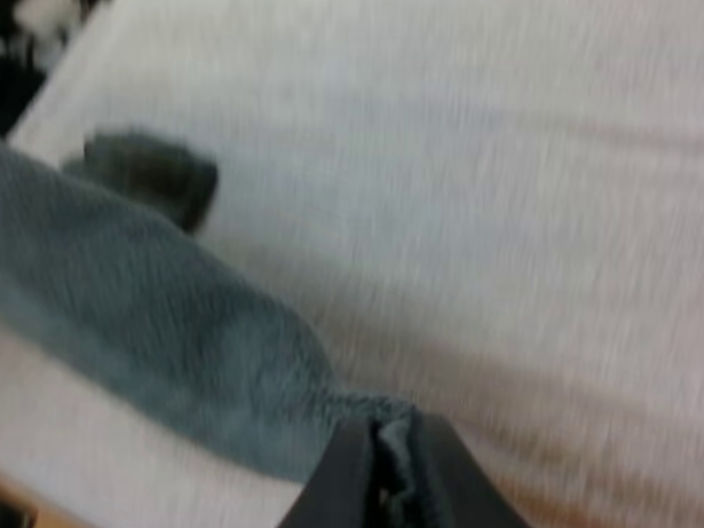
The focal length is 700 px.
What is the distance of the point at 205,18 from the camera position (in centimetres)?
63.7

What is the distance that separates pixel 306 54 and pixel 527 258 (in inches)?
10.27

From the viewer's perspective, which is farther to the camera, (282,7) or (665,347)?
(282,7)

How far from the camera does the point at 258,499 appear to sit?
0.428 metres

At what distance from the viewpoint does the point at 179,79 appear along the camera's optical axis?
0.608 metres

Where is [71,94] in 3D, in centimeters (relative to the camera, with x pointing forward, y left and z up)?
(66.0, 26.2, 15.8)

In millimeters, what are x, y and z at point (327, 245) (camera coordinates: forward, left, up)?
(476, 16, 13)

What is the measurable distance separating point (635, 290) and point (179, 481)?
1.006ft

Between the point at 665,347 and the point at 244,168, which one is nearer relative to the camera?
the point at 665,347

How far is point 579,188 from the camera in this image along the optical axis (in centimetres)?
44.8

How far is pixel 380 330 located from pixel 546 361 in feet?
0.331

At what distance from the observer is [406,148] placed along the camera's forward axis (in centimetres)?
49.9

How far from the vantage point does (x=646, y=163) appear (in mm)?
447

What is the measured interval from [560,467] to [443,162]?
21.8 centimetres

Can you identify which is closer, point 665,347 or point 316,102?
point 665,347

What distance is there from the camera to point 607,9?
1.663 ft

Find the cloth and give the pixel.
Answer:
(188,352)

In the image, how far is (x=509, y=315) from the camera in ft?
1.348
